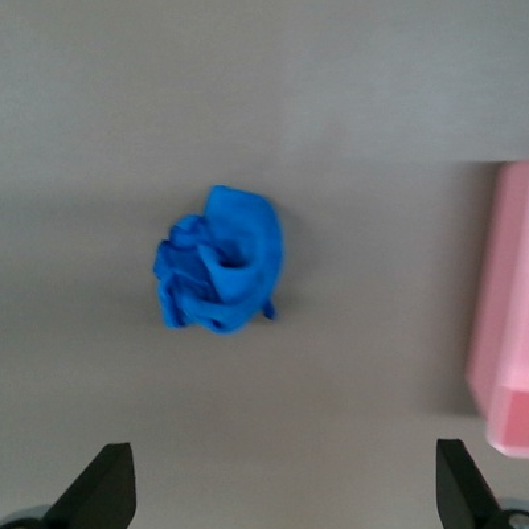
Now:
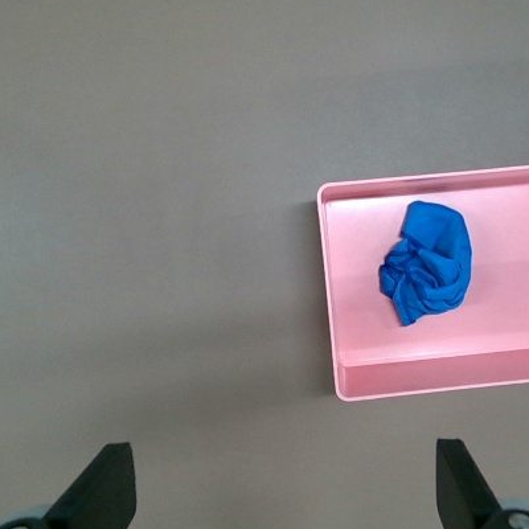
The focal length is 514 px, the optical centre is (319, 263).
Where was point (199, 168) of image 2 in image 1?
[346, 82]
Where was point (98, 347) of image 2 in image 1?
[160, 303]
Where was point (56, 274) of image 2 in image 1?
[117, 195]
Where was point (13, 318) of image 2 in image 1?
[50, 244]
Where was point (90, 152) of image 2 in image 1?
[193, 27]
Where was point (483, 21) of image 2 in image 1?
out of view
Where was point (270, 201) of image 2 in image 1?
[436, 150]
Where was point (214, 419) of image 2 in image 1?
[297, 420]
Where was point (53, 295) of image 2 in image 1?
[109, 223]
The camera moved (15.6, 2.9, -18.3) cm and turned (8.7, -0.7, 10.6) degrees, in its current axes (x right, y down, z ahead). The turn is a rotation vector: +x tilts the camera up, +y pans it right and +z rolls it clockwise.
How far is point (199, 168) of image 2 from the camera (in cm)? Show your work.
Match in image 1: (346, 82)
Lens distortion: small
With the camera's turn undone = (346, 82) rotated by (-8.7, 0.7, -10.6) degrees = (326, 163)
Shift in x = 326 - 199 = 127 px
Pixels from centre = 326 - 319 = 7 px
Depth = (focal length * move right - pixels from centre * move ahead) / shift = (514 * 15.6 - 7 * (-18.3)) / 127 = (8018.4 - (-128.1)) / 127 = 8146.5 / 127 = 64.1 cm
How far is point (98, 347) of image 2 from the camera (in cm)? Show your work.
Match in image 1: (160, 303)
Lens distortion: small
With the camera's turn undone = (160, 303) rotated by (-8.7, 0.7, -10.6) degrees = (180, 411)
Shift in x = 180 - 98 = 82 px
Pixels from centre = 180 - 319 = -139 px
Depth = (focal length * move right - pixels from centre * move ahead) / shift = (514 * 15.6 - (-139) * (-18.3)) / 82 = (8018.4 - 2543.7) / 82 = 5474.7 / 82 = 66.8 cm
